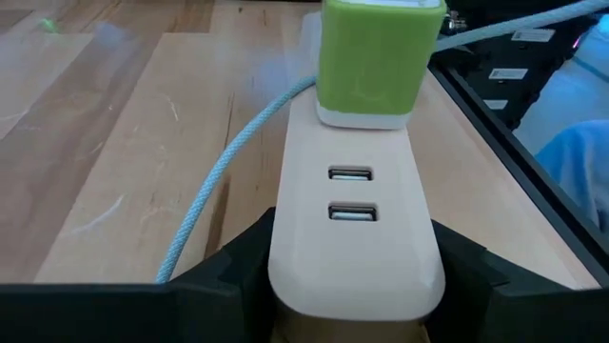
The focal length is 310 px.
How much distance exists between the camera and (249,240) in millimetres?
80

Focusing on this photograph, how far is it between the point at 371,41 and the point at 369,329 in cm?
7.7

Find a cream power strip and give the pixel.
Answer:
[354,224]

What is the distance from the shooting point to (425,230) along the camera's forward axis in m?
0.08

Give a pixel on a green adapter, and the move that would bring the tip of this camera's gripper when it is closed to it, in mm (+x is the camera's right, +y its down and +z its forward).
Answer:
(378,58), offset (12, -54, -16)

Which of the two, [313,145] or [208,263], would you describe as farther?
[313,145]

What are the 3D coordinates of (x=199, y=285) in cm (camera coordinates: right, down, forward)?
(-2.0, 2.1, 5.7)

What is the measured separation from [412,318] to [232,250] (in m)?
0.04

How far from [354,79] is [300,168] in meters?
0.03

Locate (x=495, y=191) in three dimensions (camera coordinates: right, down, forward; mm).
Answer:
(109, 9, 177)

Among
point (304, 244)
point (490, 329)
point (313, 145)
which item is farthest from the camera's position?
point (313, 145)

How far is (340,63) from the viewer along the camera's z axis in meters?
0.09

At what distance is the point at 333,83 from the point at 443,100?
7.23 inches

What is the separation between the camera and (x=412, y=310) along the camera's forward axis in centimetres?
6.7

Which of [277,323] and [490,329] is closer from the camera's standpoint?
[490,329]

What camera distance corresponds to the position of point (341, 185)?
0.09 meters

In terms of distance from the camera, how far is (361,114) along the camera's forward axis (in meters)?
0.10

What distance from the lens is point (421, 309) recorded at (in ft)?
0.22

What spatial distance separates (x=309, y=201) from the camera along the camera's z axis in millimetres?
85
